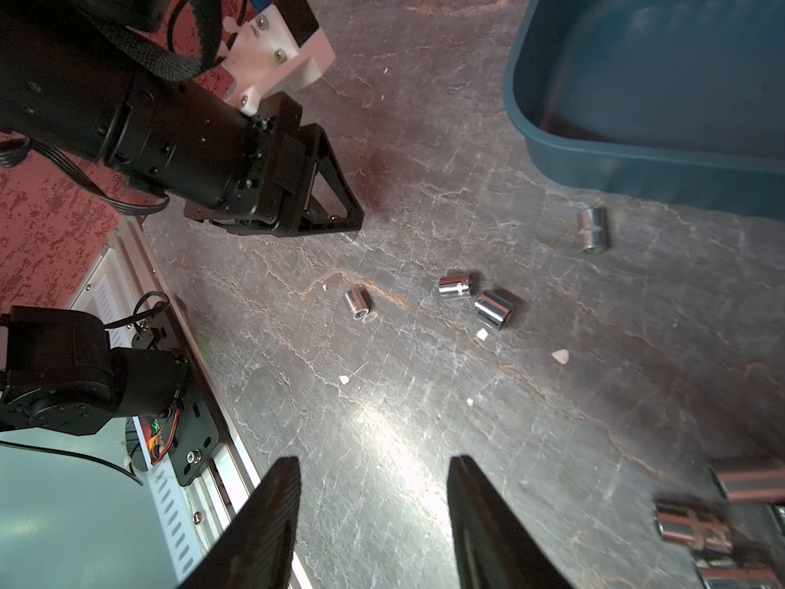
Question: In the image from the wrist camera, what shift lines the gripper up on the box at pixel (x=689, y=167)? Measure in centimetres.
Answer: 14.4 cm right and 6.7 cm up should do it.

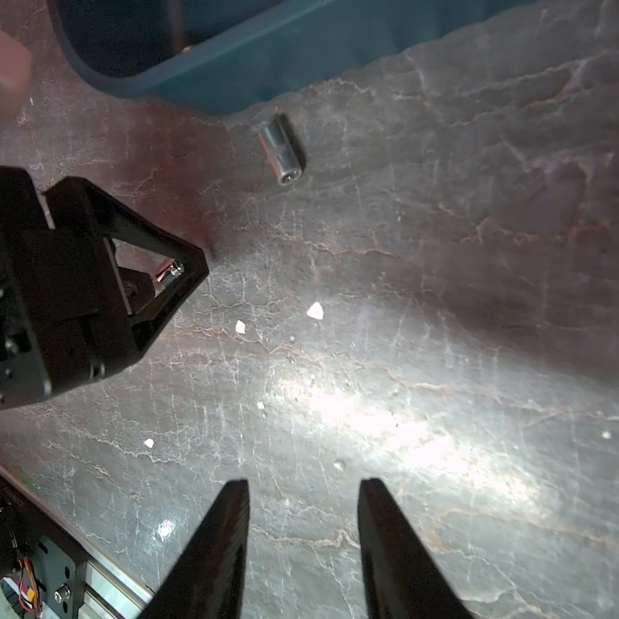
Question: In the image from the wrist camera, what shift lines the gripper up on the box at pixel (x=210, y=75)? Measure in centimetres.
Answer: 3.3 cm left and 10.0 cm up should do it.

